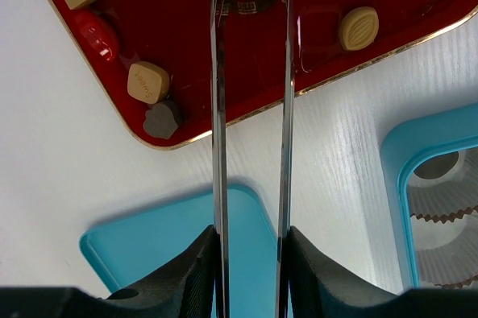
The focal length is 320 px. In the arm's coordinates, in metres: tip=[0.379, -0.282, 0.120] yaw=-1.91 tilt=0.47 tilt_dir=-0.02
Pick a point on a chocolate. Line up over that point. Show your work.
Chocolate: at (358, 28)
Going straight down, the gripper lands at: (273, 163)
Gap right in the picture ~ 0.049 m
Gap up in the picture ~ 0.090 m
Picture right, in the arm's axes = (cos(yaw), sin(yaw)) = (cos(-1.91), sin(-1.91)) = (-0.333, -0.943)
Picture up, in the arm's axes = (-sin(yaw), cos(yaw)) = (0.943, -0.333)
Move = gap right * picture right + gap up * picture up = 0.049 * (-0.333, -0.943) + 0.090 * (0.943, -0.333) = (0.069, -0.076) m
New position = tip + move = (0.379, -0.282) + (0.069, -0.076) = (0.448, -0.358) m
Distance to move = sqrt(0.069**2 + (-0.076)**2) = 0.103 m
Lined up before moving (within 0.02 m)? 0.103 >= 0.02, so no
